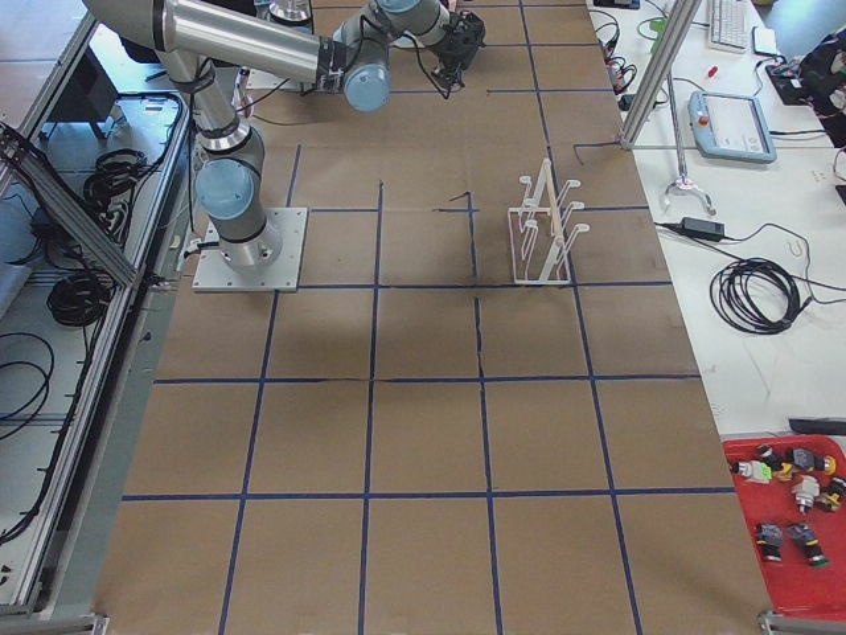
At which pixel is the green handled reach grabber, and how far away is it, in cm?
(682, 181), 141.8 cm
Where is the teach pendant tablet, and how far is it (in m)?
(723, 126), 1.514 m
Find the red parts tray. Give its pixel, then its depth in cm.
(792, 486), 99.9 cm
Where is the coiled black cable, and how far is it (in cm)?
(747, 295), 121.1 cm
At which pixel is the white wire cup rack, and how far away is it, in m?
(541, 244), 1.228 m
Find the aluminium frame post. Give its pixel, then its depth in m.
(676, 28), 1.105 m
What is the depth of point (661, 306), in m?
1.145
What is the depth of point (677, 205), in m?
1.397
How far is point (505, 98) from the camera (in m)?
1.519
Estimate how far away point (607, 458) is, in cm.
97.5
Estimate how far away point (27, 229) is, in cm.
207.7
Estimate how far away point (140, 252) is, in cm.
206.3
